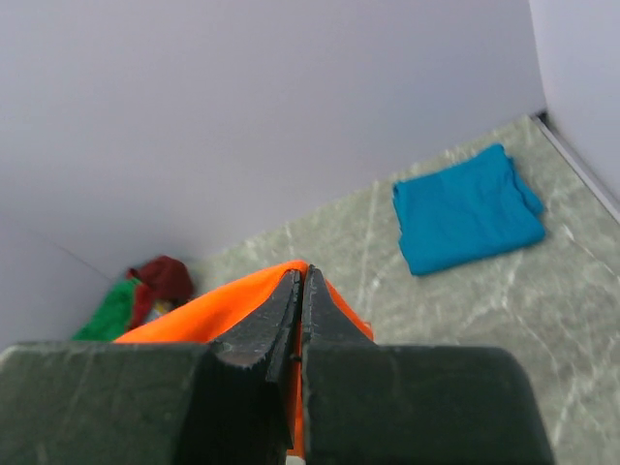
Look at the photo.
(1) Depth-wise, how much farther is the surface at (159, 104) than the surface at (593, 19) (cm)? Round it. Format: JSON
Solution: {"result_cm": 27}
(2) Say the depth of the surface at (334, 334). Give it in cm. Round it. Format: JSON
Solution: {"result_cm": 8}
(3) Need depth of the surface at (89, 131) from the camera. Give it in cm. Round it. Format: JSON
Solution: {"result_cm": 76}
